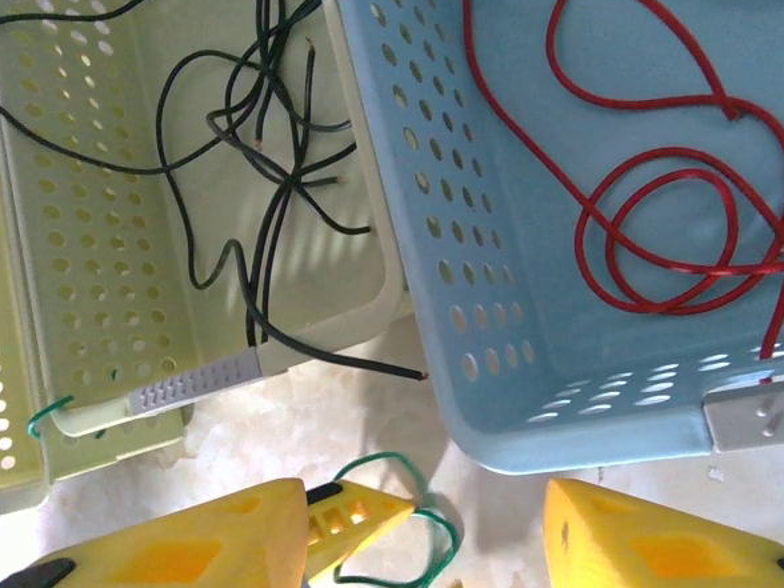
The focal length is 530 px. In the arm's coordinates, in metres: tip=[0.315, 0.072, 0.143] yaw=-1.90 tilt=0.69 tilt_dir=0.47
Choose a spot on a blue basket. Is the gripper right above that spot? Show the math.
Blue basket: at (554, 380)
Where the gripper would land: (519, 446)
Error right in the picture ~ -0.013 m (measured parallel to the ground, though from here the point appears right of the landing spot)
Error up in the picture ~ 0.008 m
Picture right, in the arm's axes = (cos(yaw), sin(yaw)) = (cos(-1.90), sin(-1.90)) = (-0.323, -0.946)
Picture up, in the arm's axes = (-sin(yaw), cos(yaw)) = (0.946, -0.323)
Move = error right * picture right + error up * picture up = -0.013 * (-0.323, -0.946) + 0.008 * (0.946, -0.323) = (0.012, 0.010) m
New position = tip + move = (0.315, 0.072) + (0.012, 0.010) = (0.327, 0.082) m
Distance to move = sqrt(0.012**2 + 0.010**2) = 0.016 m
Lined up (within 0.02 m)? 0.016 < 0.02, so yes
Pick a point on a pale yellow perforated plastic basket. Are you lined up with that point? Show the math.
Pale yellow perforated plastic basket: at (104, 324)
Where the gripper would land: (519, 446)
Error right in the picture ~ -0.244 m
Error up in the picture ~ 0.029 m
Picture right, in the arm's axes = (cos(yaw), sin(yaw)) = (cos(-1.90), sin(-1.90)) = (-0.323, -0.946)
Picture up, in the arm's axes = (-sin(yaw), cos(yaw)) = (0.946, -0.323)
Move = error right * picture right + error up * picture up = -0.244 * (-0.323, -0.946) + 0.029 * (0.946, -0.323) = (0.106, 0.221) m
New position = tip + move = (0.315, 0.072) + (0.106, 0.221) = (0.421, 0.293) m
Distance to move = sqrt(0.106**2 + 0.221**2) = 0.245 m
Lined up (within 0.02 m)? 0.245 >= 0.02, so no
